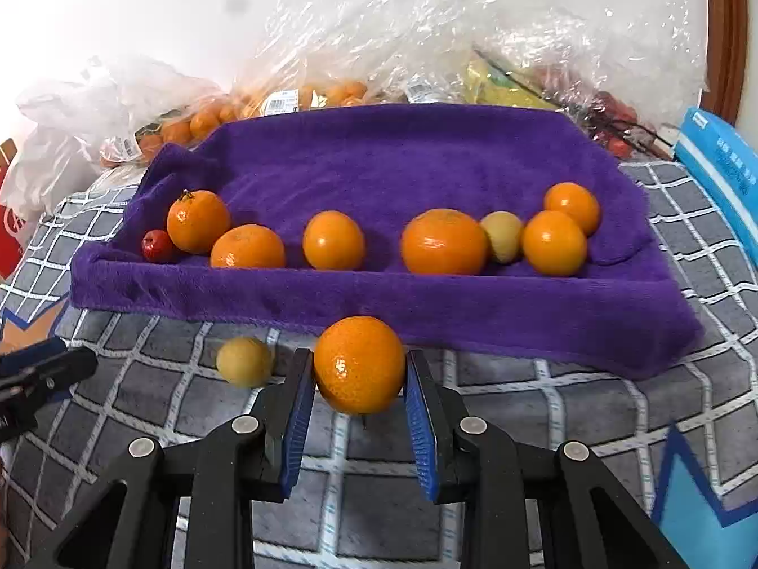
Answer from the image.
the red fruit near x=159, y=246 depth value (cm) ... 20.3
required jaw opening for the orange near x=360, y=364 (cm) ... 2.9
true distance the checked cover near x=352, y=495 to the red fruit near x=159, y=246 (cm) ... 18.9
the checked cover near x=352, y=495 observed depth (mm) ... 109
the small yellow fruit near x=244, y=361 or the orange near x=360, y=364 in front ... orange
